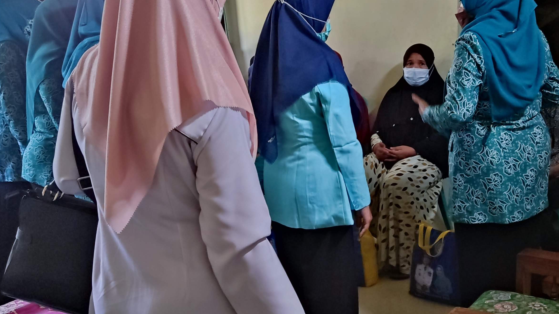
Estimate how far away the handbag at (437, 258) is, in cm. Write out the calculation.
Edge pixels: (427, 222), (427, 299)
Actual size ≈ 37.6 cm
Size in the image = 299 − 222 = 77 px
Focal length ≈ 690 px
Distance = focal length × actual size ÷ size in the image = 690 × 37.6 ÷ 77 = 336.9 cm
